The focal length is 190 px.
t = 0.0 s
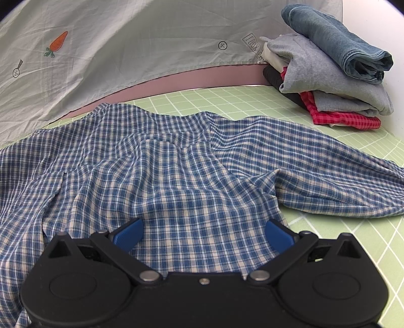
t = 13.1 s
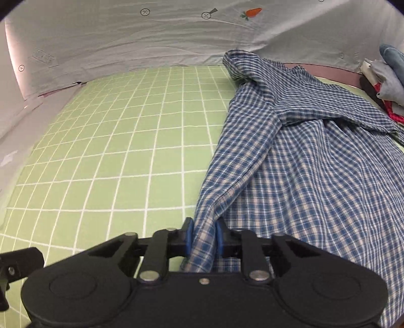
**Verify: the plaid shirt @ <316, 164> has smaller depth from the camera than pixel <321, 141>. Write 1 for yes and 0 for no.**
1

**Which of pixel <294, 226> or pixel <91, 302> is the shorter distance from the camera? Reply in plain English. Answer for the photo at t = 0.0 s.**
Pixel <91, 302> sits closer.

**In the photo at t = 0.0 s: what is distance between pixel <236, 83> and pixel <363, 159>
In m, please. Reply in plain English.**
It comes to 0.419 meters.

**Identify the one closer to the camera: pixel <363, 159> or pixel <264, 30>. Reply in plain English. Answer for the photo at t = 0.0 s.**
It looks like pixel <363, 159> is nearer.

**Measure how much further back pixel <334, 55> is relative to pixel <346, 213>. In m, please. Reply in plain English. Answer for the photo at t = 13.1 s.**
It's 0.340 meters farther away.

